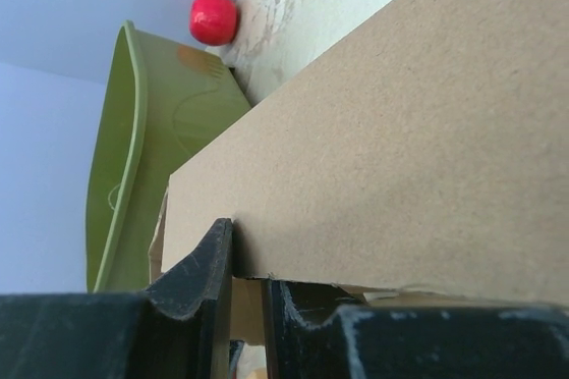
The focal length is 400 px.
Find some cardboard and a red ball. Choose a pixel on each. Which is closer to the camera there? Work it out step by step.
Cardboard: pixel (402, 168), depth: about 8.0 cm
Red ball: pixel (213, 18), depth: about 58.6 cm
Comparison: 8.0 < 58.6
Closer to the camera: cardboard
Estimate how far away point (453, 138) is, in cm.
7.1
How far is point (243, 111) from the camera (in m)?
0.49
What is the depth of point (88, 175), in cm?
76.3
